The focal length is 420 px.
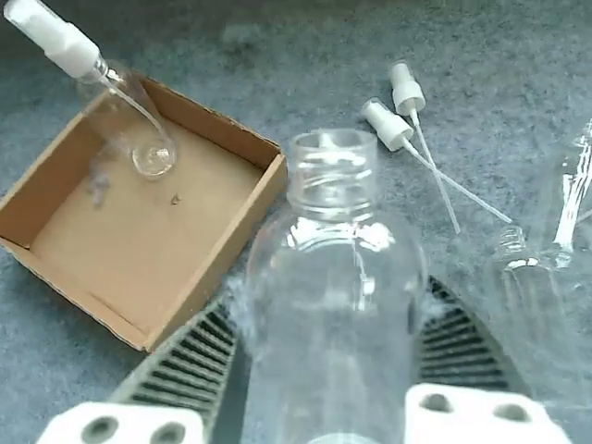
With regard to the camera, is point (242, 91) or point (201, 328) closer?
point (201, 328)

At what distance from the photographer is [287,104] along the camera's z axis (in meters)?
0.34

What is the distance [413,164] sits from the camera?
31.7 centimetres

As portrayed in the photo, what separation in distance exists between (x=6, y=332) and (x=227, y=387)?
0.29m

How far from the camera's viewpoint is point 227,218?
12.28 inches

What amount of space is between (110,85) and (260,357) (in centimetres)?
20.7

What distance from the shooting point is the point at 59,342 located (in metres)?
0.29

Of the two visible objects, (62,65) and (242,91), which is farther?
(242,91)

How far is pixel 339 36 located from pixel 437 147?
0.13 meters

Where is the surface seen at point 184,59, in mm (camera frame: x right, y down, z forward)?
(-98, -143, 370)

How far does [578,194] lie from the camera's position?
0.973ft

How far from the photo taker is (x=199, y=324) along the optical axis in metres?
0.10

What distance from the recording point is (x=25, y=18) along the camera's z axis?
20.3cm

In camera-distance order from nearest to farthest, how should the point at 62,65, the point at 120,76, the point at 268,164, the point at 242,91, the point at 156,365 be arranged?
1. the point at 156,365
2. the point at 62,65
3. the point at 120,76
4. the point at 268,164
5. the point at 242,91

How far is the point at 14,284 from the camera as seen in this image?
1.024ft

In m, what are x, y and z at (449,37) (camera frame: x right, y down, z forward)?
(0.129, -0.155, 0.353)
